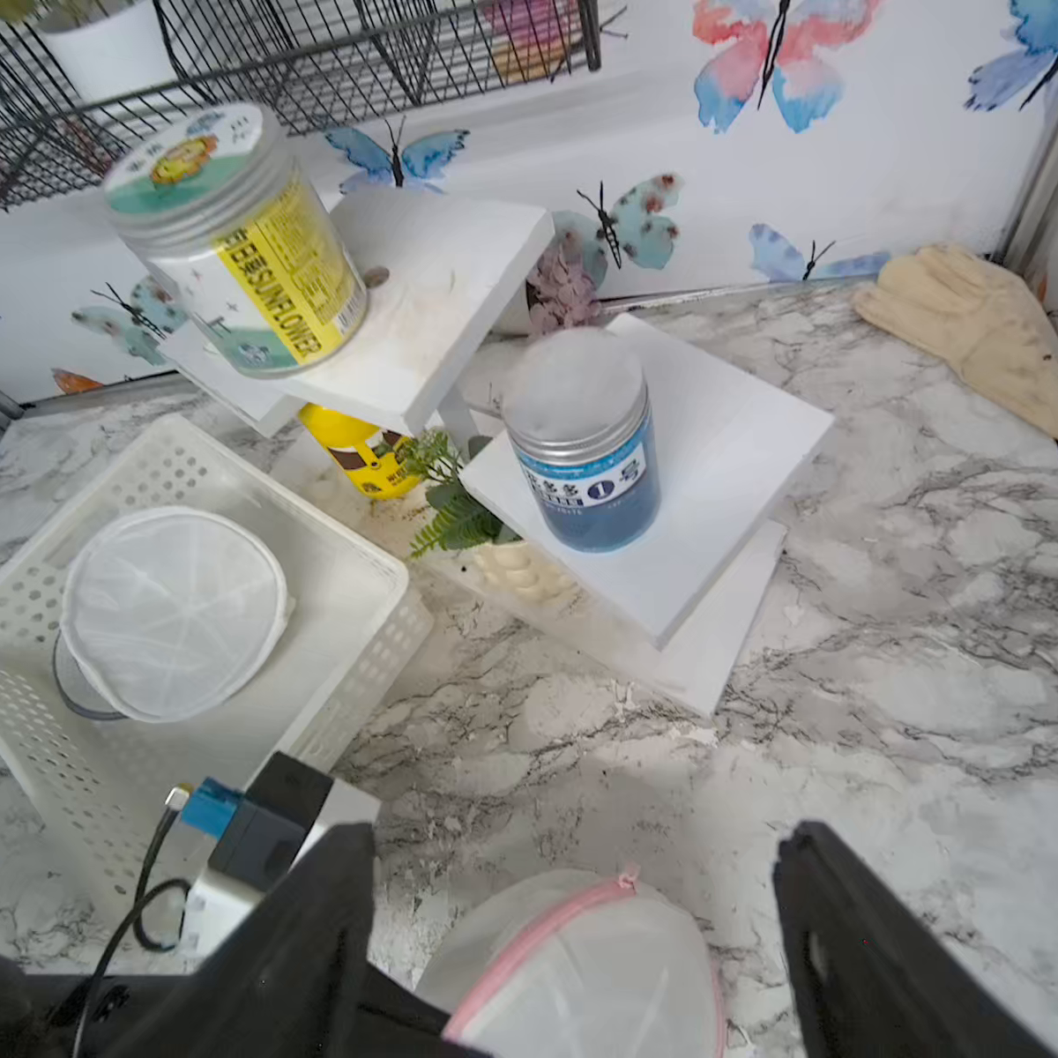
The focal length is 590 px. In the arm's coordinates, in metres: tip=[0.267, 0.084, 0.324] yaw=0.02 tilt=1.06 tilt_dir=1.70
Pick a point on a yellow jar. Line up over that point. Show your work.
Yellow jar: pixel (364, 450)
Going straight down, the gripper lands at: (665, 925)
Offset right in the image: about -0.208 m
Offset up in the image: about 0.300 m
Image right, in the arm's axes = (cos(yaw), sin(yaw)) = (cos(0.02), sin(0.02)) = (1.000, 0.020)
Image up, in the arm's axes = (-sin(yaw), cos(yaw)) = (-0.020, 1.000)
Move = offset right * image right + offset up * image up = -0.208 * (1.000, 0.020) + 0.300 * (-0.020, 1.000) = (-0.214, 0.296) m
New position = tip + move = (0.267, 0.084) + (-0.214, 0.296) = (0.053, 0.380) m
Length of the move = sqrt((-0.214)^2 + 0.296^2) = 0.365 m
Lined up before the move (within 0.02 m)? 0.365 >= 0.02, so no
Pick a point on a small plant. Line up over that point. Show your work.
Small plant: pixel (464, 526)
Going straight down, the gripper lands at: (665, 925)
Offset right in the image: about -0.100 m
Offset up in the image: about 0.194 m
Image right, in the arm's axes = (cos(yaw), sin(yaw)) = (cos(0.02), sin(0.02)) = (1.000, 0.020)
Image up, in the arm's axes = (-sin(yaw), cos(yaw)) = (-0.020, 1.000)
Move = offset right * image right + offset up * image up = -0.100 * (1.000, 0.020) + 0.194 * (-0.020, 1.000) = (-0.104, 0.192) m
New position = tip + move = (0.267, 0.084) + (-0.104, 0.192) = (0.163, 0.276) m
Length of the move = sqrt((-0.104)^2 + 0.192^2) = 0.218 m
Lined up before the move (within 0.02 m)? 0.218 >= 0.02, so no
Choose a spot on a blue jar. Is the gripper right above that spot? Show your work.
Blue jar: pixel (576, 409)
Going straight down, the gripper lands at: (665, 925)
Offset right in the image: about -0.009 m
Offset up in the image: about 0.159 m
Image right, in the arm's axes = (cos(yaw), sin(yaw)) = (cos(0.02), sin(0.02)) = (1.000, 0.020)
Image up, in the arm's axes = (-sin(yaw), cos(yaw)) = (-0.020, 1.000)
Move = offset right * image right + offset up * image up = -0.009 * (1.000, 0.020) + 0.159 * (-0.020, 1.000) = (-0.012, 0.159) m
New position = tip + move = (0.267, 0.084) + (-0.012, 0.159) = (0.255, 0.243) m
Length of the move = sqrt((-0.012)^2 + 0.159^2) = 0.159 m
Lined up (within 0.02 m)? 0.159 >= 0.02, so no
